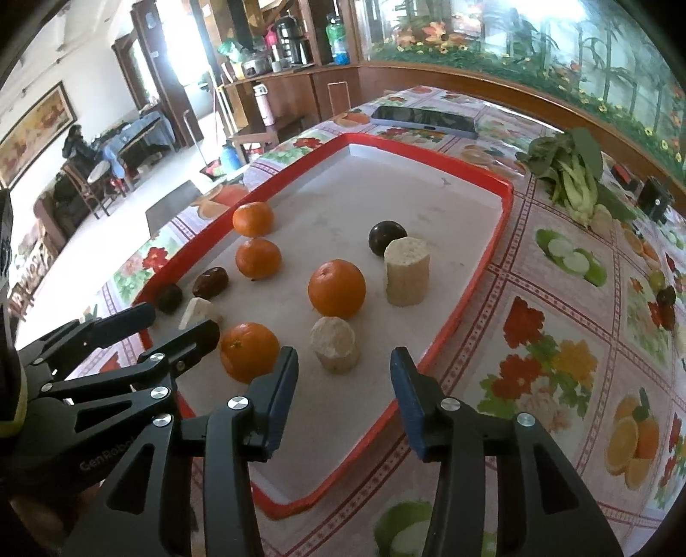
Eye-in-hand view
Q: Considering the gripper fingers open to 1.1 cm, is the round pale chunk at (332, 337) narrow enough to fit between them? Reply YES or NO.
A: NO
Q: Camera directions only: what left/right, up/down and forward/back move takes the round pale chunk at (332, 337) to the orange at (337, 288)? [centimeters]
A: 0.2 cm right, 2.6 cm up, 1.2 cm forward
